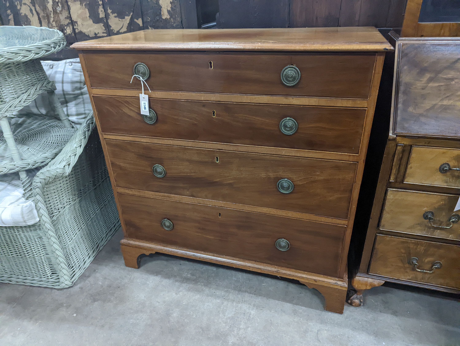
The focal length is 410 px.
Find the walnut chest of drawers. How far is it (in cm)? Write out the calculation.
Position in the image: (238, 144)
Opposite edges: (89, 89), (358, 186)
Apparent size = sqrt((358 - 89)^2 + (186 - 89)^2) = 286 px
Physical size ≈ 90.1 cm
Distance = focal length * physical size / apparent size = 410 * 90.1 / 286 = 129.2 cm
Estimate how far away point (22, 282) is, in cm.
163.6
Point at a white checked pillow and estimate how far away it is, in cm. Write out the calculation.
Position in the image: (63, 92)
Opposite edges: (54, 116), (77, 58)
Apparent size = sqrt((77 - 54)^2 + (116 - 58)^2) = 62 px
Physical size ≈ 26.9 cm
Distance = focal length * physical size / apparent size = 410 * 26.9 / 62 = 177.9 cm
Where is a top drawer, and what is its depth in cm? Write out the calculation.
Position in the image: (237, 72)
Opposite edges: (88, 68), (370, 75)
Apparent size = sqrt((370 - 88)^2 + (75 - 68)^2) = 282 px
Physical size ≈ 81.2 cm
Distance = focal length * physical size / apparent size = 410 * 81.2 / 282 = 118.1 cm
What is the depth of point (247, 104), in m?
1.218
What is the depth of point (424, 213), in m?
1.247
